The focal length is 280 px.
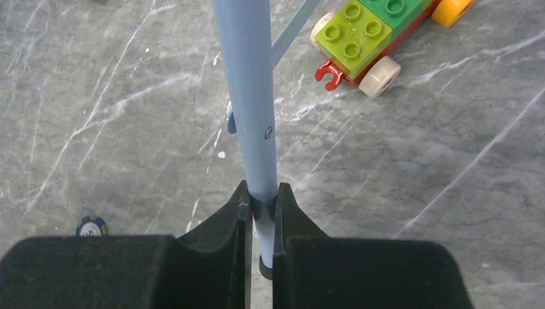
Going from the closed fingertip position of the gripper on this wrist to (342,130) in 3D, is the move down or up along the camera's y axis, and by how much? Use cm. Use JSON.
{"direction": "up", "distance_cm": 3.6}

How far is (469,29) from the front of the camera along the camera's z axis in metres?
0.184

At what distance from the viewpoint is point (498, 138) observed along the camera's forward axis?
0.581 ft

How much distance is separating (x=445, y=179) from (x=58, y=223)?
1.188 feet

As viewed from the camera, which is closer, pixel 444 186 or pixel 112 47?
pixel 444 186

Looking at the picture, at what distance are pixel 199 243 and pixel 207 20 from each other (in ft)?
0.742

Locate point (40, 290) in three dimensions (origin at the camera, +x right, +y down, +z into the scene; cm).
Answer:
(-2.5, 1.5, 3.0)

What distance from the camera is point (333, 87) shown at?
19.0 centimetres

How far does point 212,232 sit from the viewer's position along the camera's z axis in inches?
3.17

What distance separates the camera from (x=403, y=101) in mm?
195

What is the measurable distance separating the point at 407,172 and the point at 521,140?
0.228ft

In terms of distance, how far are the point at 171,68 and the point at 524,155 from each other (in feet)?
0.904

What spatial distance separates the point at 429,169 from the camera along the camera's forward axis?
0.618ft

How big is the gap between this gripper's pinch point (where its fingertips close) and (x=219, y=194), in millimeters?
97

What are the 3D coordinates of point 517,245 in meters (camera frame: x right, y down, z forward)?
(0.150, 0.058, 0.172)

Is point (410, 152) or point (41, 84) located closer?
point (410, 152)

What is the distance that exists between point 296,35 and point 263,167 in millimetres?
145

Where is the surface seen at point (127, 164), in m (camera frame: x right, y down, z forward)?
(-0.143, 0.011, 0.265)

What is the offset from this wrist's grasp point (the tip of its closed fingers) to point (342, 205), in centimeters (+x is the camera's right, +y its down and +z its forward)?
(5.3, 2.0, 5.6)

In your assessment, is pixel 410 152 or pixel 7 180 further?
pixel 7 180

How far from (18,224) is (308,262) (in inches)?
16.01

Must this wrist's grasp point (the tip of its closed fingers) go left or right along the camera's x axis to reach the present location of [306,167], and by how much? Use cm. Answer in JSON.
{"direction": "right", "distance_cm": 2.8}

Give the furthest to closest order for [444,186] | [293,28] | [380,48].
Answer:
[293,28], [444,186], [380,48]

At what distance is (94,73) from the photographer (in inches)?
11.09

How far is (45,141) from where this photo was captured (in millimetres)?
299

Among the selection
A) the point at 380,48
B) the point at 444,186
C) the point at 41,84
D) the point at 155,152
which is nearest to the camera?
the point at 380,48

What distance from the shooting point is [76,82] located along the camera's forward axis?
0.947 feet
